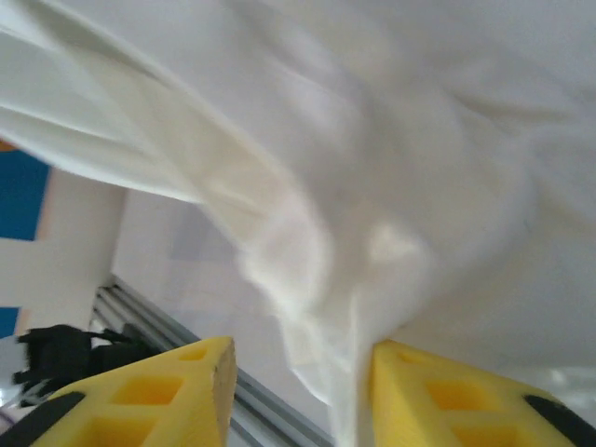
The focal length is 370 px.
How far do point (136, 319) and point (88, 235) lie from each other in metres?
0.256

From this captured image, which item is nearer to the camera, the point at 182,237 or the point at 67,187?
the point at 182,237

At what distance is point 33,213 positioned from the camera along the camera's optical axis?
2.166 feet

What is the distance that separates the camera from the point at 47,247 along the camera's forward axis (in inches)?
26.81

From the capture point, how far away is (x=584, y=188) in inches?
6.63

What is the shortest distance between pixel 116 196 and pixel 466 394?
79.4 cm

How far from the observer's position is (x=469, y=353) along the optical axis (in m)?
0.174

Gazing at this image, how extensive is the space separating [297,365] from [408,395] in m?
0.242

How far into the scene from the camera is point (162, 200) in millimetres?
580

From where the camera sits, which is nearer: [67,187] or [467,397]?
[467,397]

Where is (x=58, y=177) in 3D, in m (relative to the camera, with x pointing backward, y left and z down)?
(-0.679, 0.446, -0.086)

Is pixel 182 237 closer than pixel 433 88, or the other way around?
pixel 433 88

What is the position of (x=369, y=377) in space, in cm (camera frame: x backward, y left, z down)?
(-8.5, -1.7, 3.6)

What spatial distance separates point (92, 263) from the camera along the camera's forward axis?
0.737m

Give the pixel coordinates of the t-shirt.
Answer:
(373, 140)

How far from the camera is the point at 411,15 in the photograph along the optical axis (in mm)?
247

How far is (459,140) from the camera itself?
19.3 cm

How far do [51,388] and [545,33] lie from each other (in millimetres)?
542
